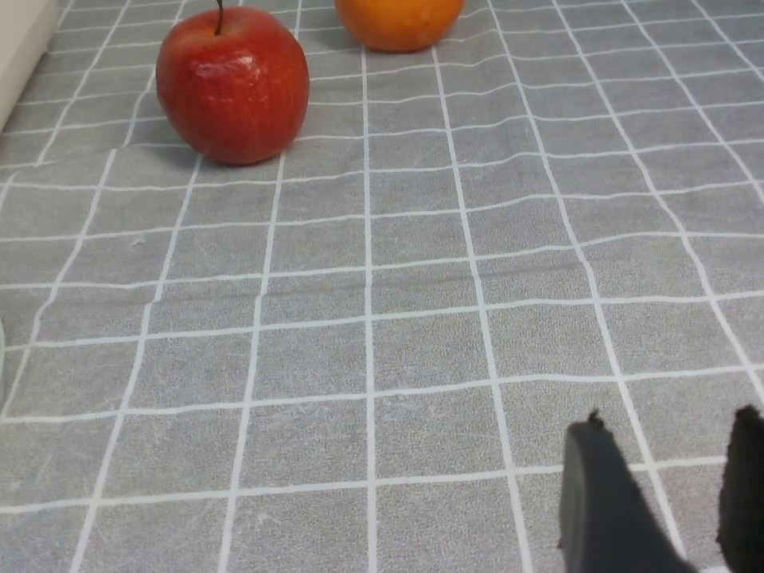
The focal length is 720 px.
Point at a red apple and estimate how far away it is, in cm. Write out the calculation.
Location: (230, 70)
Endpoints: (169, 122), (300, 46)
Apparent span = √((300 − 169)² + (122 − 46)²) = 151 px
True span ≈ 8.1 cm
Distance = focal length × true span / apparent span = 720 × 8.1 / 151 = 38.6 cm
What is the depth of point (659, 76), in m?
0.45
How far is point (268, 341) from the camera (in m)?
0.31
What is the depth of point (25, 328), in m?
0.32
